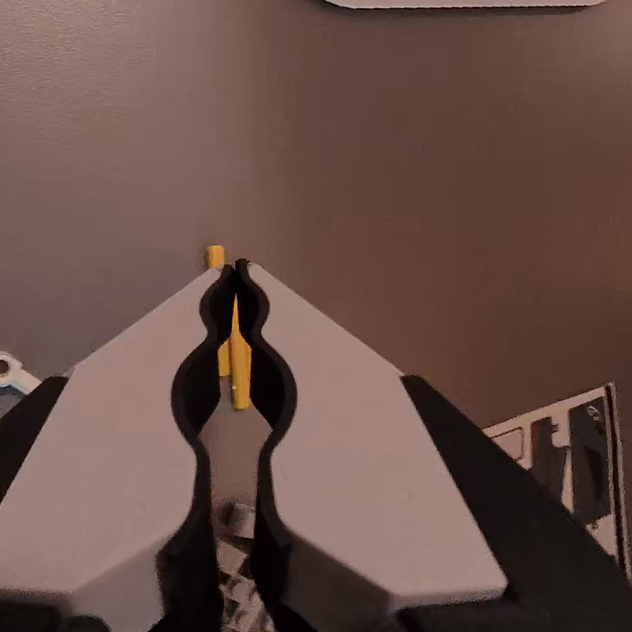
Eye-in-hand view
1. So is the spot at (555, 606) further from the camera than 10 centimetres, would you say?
nope
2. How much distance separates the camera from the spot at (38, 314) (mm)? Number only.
147
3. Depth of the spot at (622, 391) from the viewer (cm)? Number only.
27.9
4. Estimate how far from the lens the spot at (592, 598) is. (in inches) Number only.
2.7
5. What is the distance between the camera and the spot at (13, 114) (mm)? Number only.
140
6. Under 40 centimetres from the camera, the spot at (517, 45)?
yep
